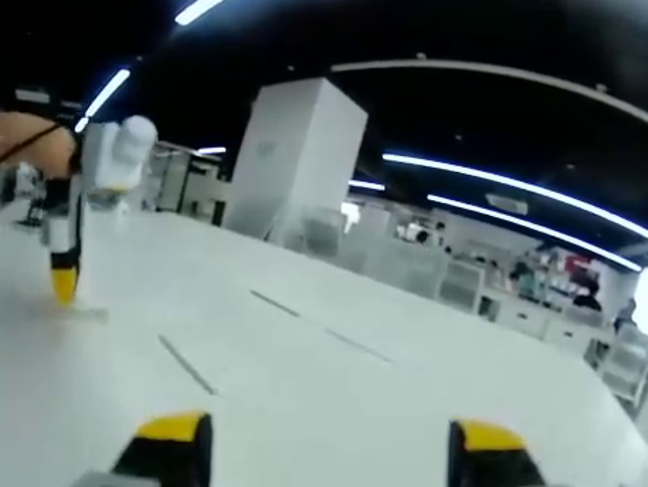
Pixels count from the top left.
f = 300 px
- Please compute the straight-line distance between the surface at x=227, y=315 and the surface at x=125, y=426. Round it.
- The surface at x=227, y=315 and the surface at x=125, y=426 sit about 9 inches from each other.
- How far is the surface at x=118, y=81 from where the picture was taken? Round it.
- The estimated depth of the surface at x=118, y=81 from the camera is 119 inches.
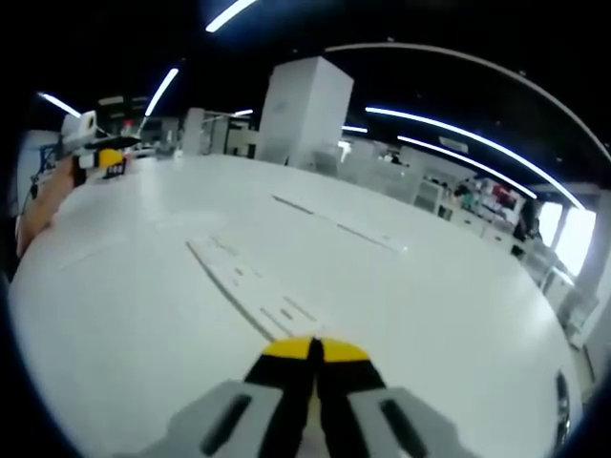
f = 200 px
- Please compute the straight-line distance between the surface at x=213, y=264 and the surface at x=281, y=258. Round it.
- The surface at x=213, y=264 and the surface at x=281, y=258 sit about 3 inches from each other.
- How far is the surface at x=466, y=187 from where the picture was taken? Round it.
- The estimated depth of the surface at x=466, y=187 from the camera is 133 inches.
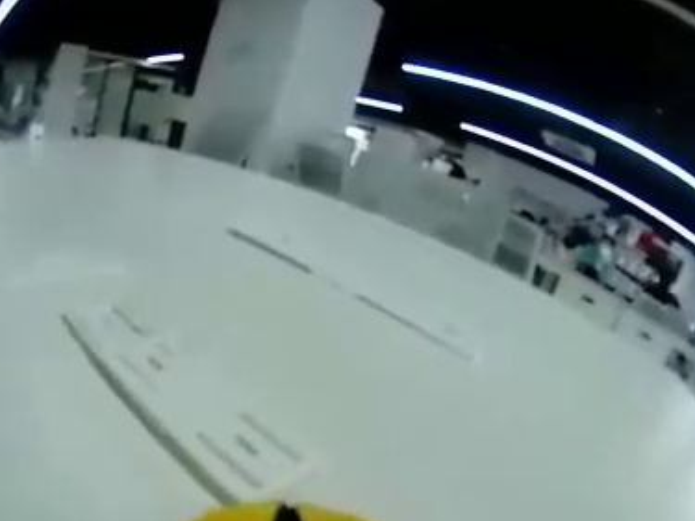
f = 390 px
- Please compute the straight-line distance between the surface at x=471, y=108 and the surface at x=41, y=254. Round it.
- The surface at x=471, y=108 and the surface at x=41, y=254 sit about 216 inches from each other.
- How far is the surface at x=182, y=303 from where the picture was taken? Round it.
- The estimated depth of the surface at x=182, y=303 from the camera is 9 inches.
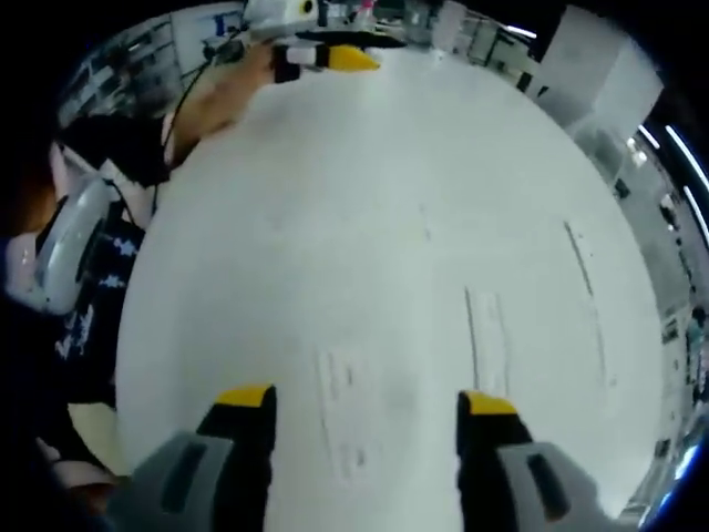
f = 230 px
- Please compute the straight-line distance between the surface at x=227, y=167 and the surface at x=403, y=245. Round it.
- The surface at x=227, y=167 and the surface at x=403, y=245 sit about 9 inches from each other.
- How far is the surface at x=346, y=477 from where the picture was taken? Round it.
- The estimated depth of the surface at x=346, y=477 from the camera is 5 inches.
